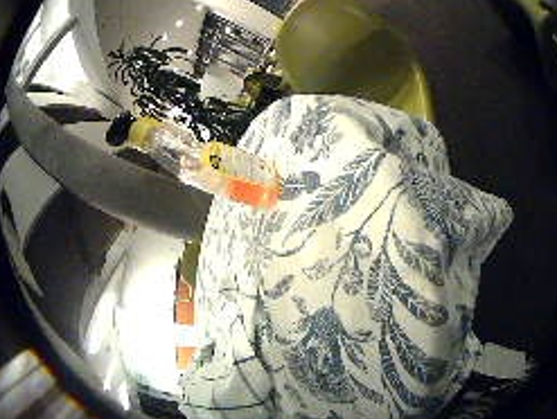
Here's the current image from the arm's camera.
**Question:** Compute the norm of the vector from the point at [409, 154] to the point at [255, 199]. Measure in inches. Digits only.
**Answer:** 10.1

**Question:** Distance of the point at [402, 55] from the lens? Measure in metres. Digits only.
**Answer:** 0.279

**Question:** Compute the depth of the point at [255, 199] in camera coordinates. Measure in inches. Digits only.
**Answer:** 8.1

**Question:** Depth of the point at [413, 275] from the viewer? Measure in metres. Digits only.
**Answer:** 0.068

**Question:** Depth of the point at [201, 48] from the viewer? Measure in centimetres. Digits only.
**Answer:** 299.3

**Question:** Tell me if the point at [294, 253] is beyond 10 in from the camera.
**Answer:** no

